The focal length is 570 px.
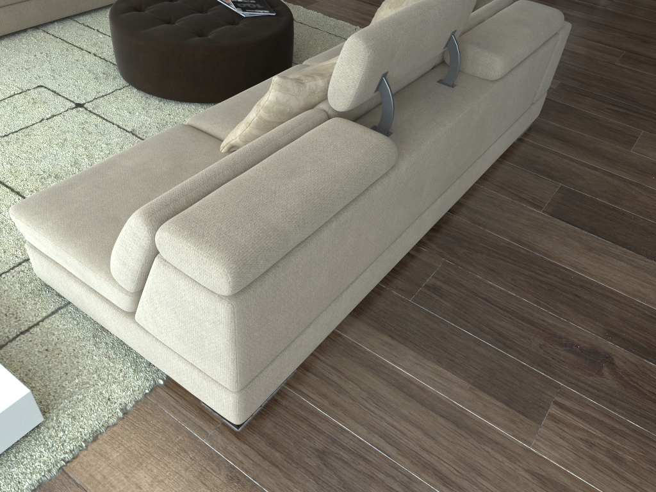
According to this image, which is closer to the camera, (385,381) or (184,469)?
(184,469)

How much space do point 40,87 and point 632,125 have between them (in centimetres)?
342

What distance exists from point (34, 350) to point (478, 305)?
1578 millimetres

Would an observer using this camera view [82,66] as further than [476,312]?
Yes

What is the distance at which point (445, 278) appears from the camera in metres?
2.29

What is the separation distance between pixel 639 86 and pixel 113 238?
3602 millimetres

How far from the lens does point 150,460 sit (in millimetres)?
1632

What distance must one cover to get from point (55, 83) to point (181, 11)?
815mm

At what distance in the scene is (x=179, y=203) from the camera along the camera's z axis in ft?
4.70

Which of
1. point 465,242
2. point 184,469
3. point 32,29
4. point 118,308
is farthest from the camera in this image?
point 32,29

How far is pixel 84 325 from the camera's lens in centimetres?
195

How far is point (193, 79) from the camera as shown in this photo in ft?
9.90

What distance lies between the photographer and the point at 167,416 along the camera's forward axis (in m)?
1.74

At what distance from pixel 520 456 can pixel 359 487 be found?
0.51 metres

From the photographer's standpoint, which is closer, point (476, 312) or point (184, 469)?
point (184, 469)

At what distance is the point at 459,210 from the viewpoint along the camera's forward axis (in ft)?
8.65

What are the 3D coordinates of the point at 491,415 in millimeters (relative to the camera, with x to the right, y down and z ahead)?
(526, 546, 1831)

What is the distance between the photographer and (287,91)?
179 centimetres

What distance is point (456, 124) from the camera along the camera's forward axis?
2.08m

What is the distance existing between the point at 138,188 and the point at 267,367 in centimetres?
78

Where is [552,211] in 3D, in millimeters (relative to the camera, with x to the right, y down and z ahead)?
(1063, -165, 2689)

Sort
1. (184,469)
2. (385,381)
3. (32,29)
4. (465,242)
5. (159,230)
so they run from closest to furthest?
(159,230), (184,469), (385,381), (465,242), (32,29)

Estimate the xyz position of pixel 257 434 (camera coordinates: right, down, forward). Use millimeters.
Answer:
(-212, 571, 1718)
